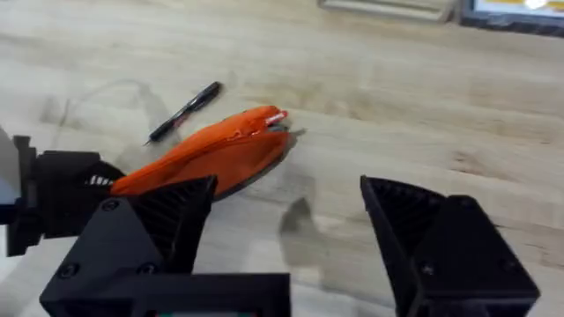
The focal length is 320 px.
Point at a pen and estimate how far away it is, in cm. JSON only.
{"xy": [204, 97], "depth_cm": 46.6}
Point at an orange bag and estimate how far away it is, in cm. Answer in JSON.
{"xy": [233, 148], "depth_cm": 36.5}
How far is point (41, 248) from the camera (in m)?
0.458
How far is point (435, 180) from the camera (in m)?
0.409
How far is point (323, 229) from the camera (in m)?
0.414
